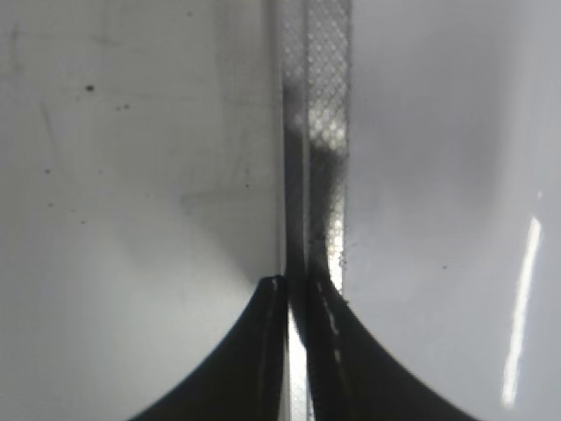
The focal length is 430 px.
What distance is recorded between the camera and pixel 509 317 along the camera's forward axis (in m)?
0.147

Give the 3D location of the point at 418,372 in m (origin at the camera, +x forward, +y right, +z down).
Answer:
(0.150, 0.048, 0.061)

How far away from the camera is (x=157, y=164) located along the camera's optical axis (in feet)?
0.404

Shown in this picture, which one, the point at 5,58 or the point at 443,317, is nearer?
the point at 5,58

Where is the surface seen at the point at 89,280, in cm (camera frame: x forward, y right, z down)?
(12.7, -5.6, 2.5)

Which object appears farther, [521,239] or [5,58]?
[521,239]

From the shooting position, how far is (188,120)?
12.0cm

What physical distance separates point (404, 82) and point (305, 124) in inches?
1.13

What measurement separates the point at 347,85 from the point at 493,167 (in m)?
0.051

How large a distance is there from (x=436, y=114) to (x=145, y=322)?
4.15 inches

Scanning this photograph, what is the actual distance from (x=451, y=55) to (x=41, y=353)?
0.148 meters

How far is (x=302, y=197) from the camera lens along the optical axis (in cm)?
12.5

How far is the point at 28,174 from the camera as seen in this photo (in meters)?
0.115

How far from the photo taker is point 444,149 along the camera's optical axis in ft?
0.408

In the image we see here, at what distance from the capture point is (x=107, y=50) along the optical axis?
0.107 meters

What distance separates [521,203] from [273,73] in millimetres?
84

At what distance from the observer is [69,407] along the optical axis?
14.4 centimetres

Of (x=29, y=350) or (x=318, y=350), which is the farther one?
(x=29, y=350)

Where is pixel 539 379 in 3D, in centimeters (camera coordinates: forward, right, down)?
(15.7, 9.4, 6.6)

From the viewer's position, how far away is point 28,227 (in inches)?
4.71

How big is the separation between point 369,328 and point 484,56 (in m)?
0.088
